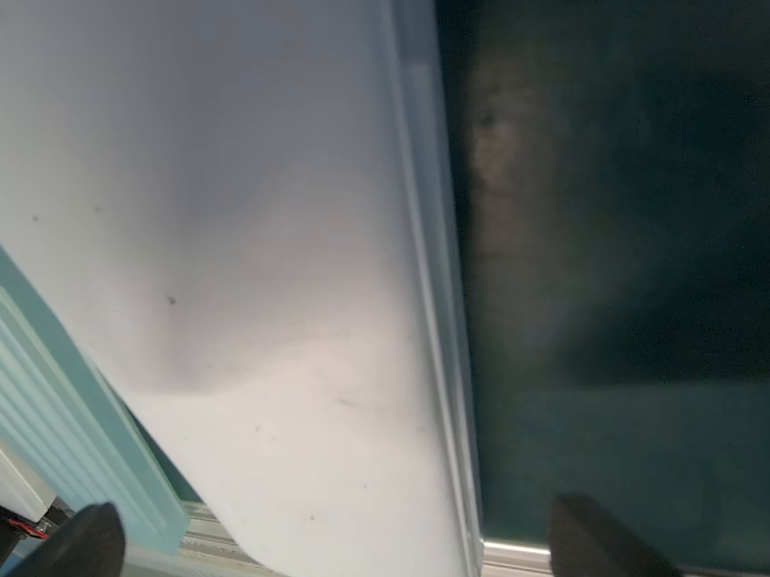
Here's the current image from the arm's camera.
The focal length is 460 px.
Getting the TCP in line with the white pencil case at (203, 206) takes 2.0 centimetres left and 6.5 centimetres up.
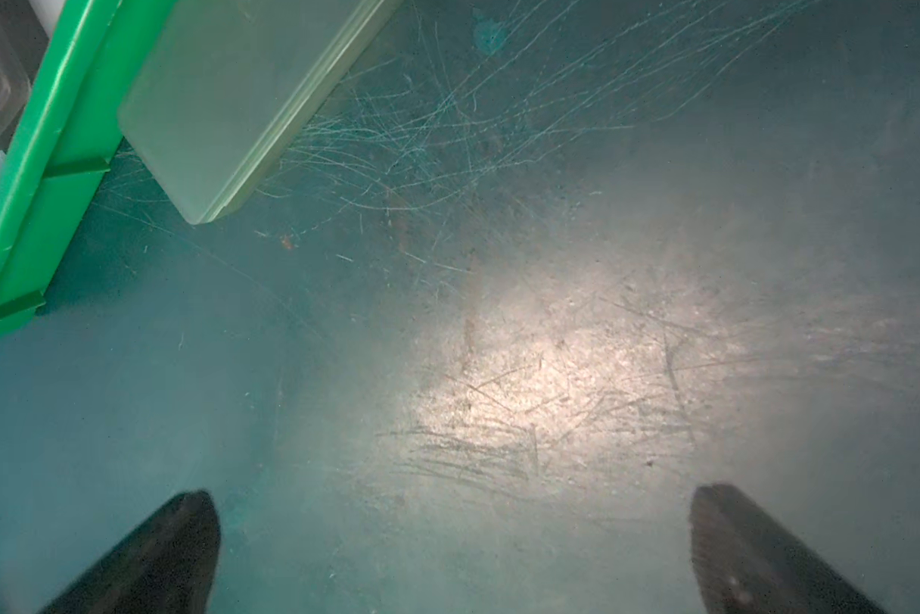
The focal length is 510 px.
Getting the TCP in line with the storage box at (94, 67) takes 15.6 centimetres left and 5.2 centimetres up.
